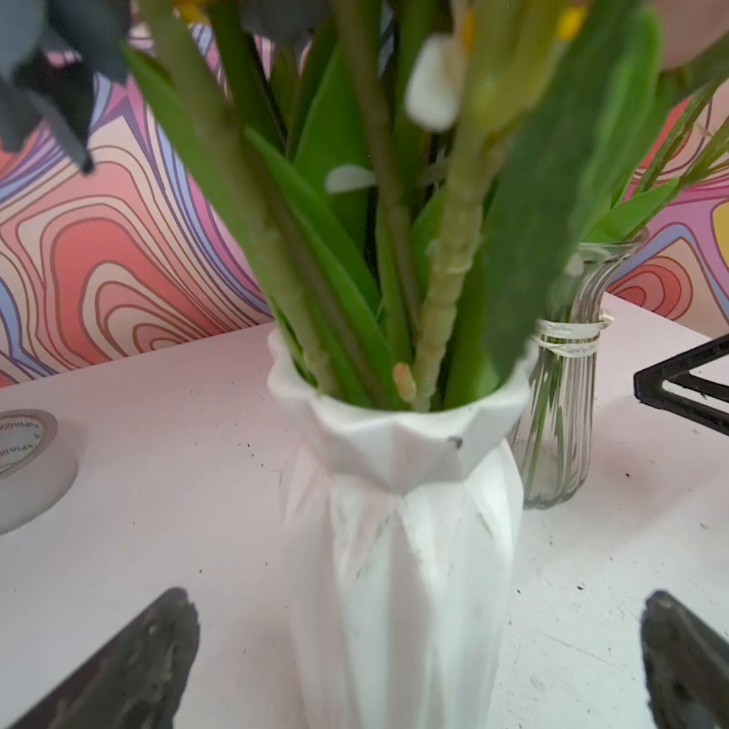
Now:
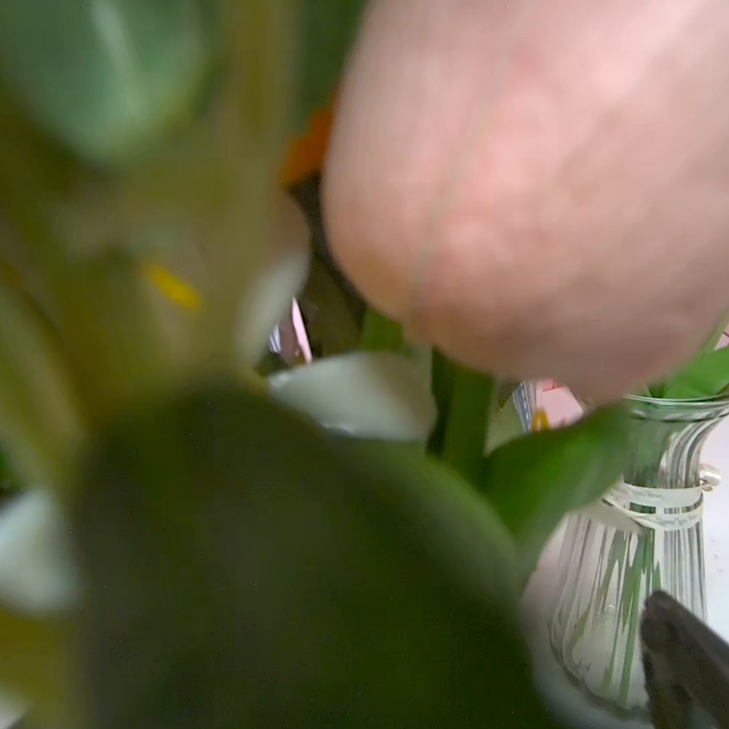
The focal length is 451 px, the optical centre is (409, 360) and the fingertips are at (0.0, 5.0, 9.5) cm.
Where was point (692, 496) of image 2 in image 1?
[593, 330]
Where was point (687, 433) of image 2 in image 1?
[597, 274]
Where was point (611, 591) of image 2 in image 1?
[524, 413]
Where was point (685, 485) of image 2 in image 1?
[589, 321]
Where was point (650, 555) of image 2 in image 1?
[558, 381]
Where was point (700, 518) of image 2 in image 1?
[596, 350]
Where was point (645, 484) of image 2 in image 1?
[560, 320]
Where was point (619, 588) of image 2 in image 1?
[530, 409]
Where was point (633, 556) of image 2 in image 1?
[544, 381]
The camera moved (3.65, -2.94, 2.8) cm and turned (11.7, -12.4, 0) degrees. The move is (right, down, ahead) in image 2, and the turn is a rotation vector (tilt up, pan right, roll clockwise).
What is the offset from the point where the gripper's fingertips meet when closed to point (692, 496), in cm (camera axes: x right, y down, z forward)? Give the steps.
Match in image 1: (593, 330)
Lens distortion: small, but non-square pixels can throw off triangulation
Depth: about 25.4 cm
Right of the camera: about 15.9 cm
Down from the camera: about 7.2 cm
Offset = (right, down, depth) - fingertips = (15.9, 7.2, 25.4) - (0.0, 5.0, 9.5) = (15.9, 2.2, 15.9) cm
If I closed now, would that point be between the fingertips? no
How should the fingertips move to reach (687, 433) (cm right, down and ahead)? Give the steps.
Match in image 1: (597, 274)
Lens distortion: small, but non-square pixels can throw off triangulation
Depth: about 23.7 cm
Right of the camera: about 14.6 cm
Down from the camera: about 3.6 cm
Offset = (right, down, depth) - fingertips = (14.6, 3.6, 23.7) - (0.0, 5.0, 9.5) = (14.6, -1.4, 14.2) cm
If I closed now, would that point be between the fingertips? no
